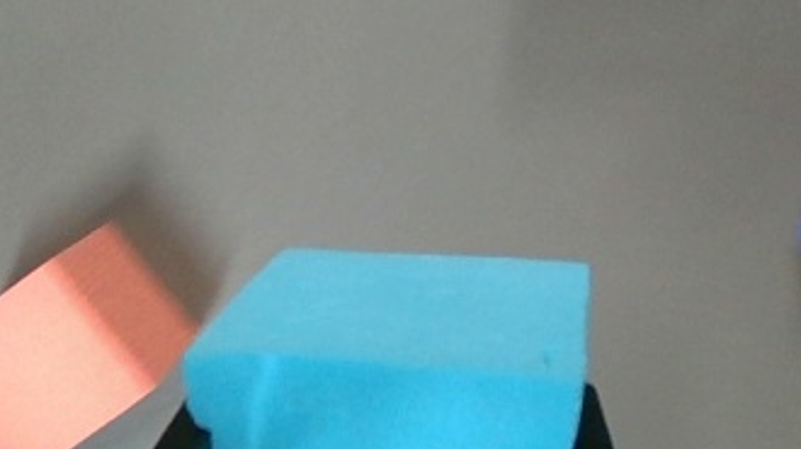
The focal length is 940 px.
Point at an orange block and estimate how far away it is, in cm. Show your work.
Pixel: (88, 333)
Endpoints: (11, 286), (110, 422)
Span in the image = sqrt((110 - 11)^2 + (422 - 286)^2) = 168 px
Real span ≈ 6.0 cm
Depth = focal length * real span / span in the image = 940 * 6.0 / 168 = 33.6 cm
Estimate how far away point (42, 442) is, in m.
0.336
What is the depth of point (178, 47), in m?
0.379
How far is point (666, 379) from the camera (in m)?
0.389
